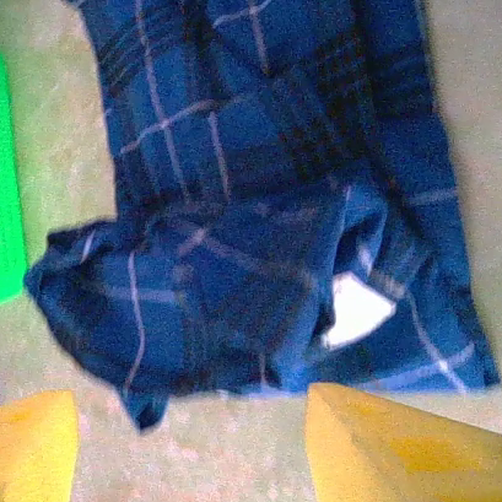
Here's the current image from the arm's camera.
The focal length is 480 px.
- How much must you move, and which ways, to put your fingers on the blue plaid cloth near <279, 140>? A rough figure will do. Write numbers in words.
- five centimetres to the right, then zero centimetres up, then nineteen centimetres forward
